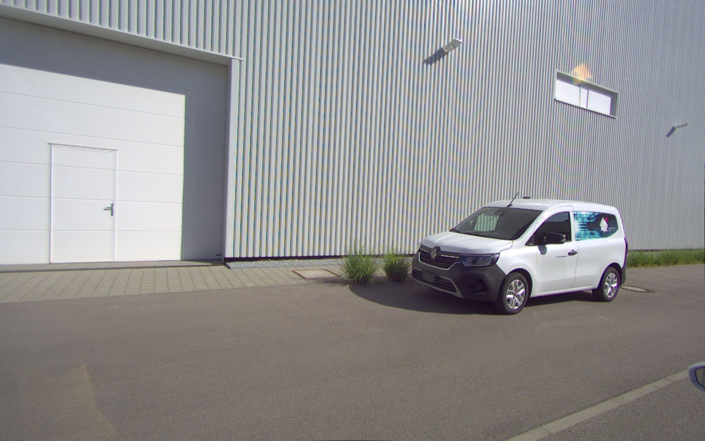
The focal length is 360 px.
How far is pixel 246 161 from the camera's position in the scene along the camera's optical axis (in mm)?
8179

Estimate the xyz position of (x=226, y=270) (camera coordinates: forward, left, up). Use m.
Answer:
(7.30, 2.60, -0.92)

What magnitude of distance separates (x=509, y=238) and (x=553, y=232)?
0.73 m

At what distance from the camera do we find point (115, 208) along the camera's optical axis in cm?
755

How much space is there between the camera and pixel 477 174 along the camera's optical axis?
1173 cm

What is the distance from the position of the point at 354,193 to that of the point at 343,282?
3186 millimetres

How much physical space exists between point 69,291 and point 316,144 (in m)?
5.63

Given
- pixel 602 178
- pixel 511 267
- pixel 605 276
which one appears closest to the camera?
pixel 511 267

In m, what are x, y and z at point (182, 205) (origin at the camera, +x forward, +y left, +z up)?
(8.17, 3.90, 0.38)

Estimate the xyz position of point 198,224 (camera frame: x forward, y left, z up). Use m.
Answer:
(8.35, 3.63, -0.02)

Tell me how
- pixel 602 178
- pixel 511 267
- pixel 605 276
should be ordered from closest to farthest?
pixel 511 267 → pixel 605 276 → pixel 602 178

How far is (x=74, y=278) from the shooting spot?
603 centimetres

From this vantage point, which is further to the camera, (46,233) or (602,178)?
(602,178)

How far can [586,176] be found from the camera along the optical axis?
14.7 m

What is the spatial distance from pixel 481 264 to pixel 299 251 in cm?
483

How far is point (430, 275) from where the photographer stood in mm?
5739

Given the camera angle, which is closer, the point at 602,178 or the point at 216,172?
the point at 216,172

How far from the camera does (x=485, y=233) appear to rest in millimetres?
5907

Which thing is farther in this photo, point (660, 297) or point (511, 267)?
point (660, 297)

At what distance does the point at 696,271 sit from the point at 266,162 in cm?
1337

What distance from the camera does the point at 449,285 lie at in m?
5.52

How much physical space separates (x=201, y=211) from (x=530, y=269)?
6.93m

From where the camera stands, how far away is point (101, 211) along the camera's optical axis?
7.45 metres
